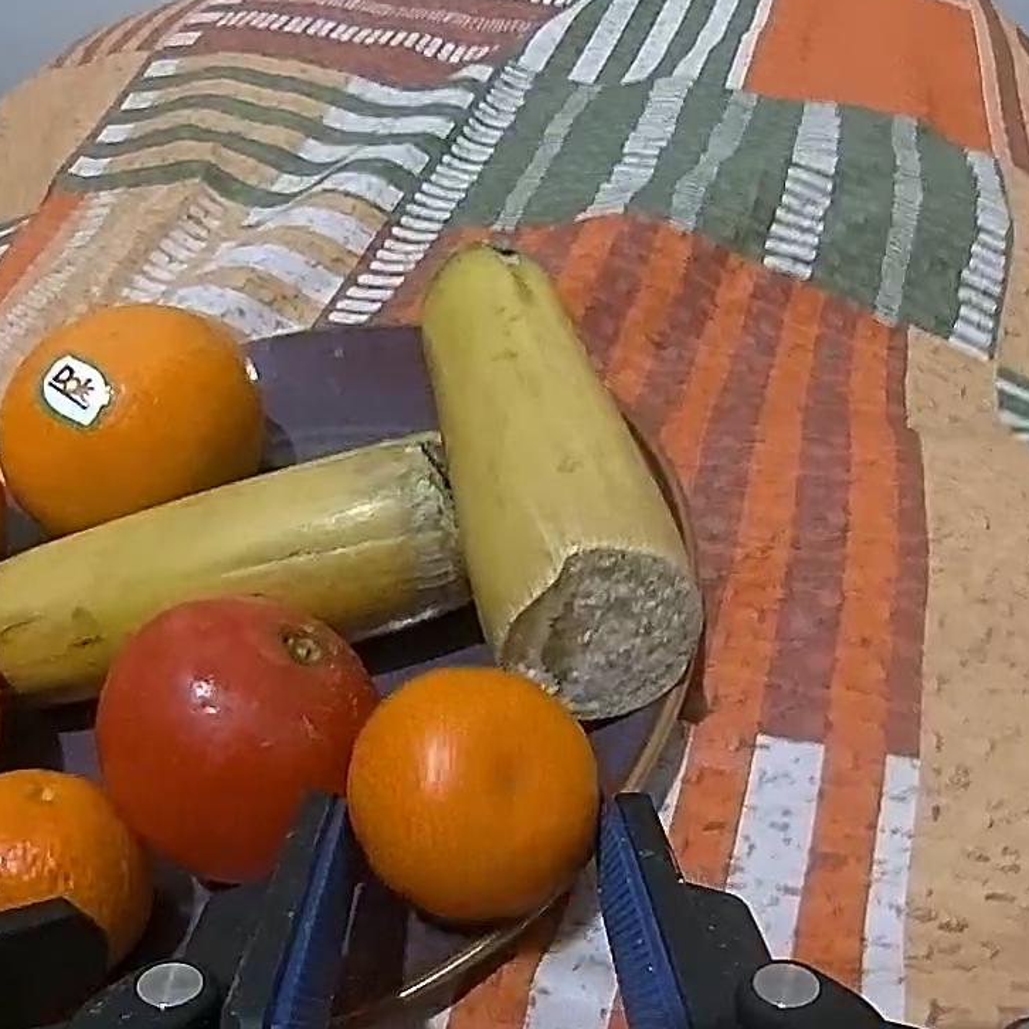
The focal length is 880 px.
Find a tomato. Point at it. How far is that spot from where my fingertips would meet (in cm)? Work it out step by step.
Where the fingertips would meet: at (475, 851), depth ≈ 12.9 cm
Tomato: at (237, 702), depth ≈ 12.5 cm
Ahead = object depth − fingertip depth = 12.5 − 12.9 = -0.4 cm
Right of the fingertips ≈ -3.5 cm
Down from the fingertips ≈ -2.3 cm
Distance = √(ahead² + right² + down²) = √((-0.4)² + (-3.5)² + (-2.3)²) = 4.2 cm
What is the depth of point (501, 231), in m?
0.281
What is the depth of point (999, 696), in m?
0.148
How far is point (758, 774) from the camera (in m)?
0.146
